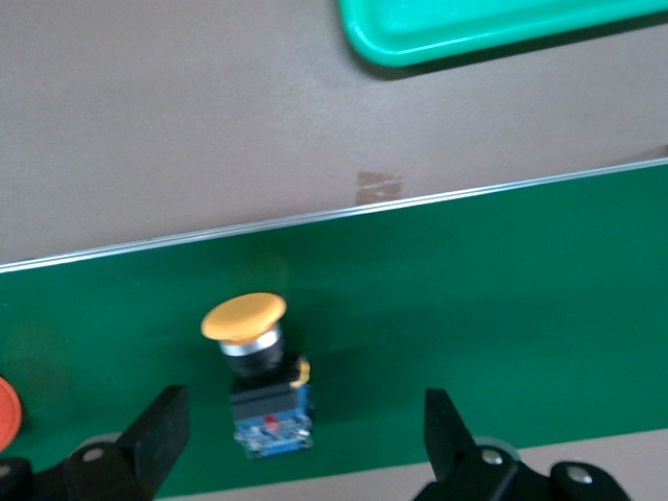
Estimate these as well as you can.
- Can you see the yellow button? (Y/N)
= Y
- How far does the camera sit from point (349,427) (cm)?
= 22.4
- Range to the green belt at (501,314) (cm)? Answer "can't see it" if you can't see it.
= 21.0
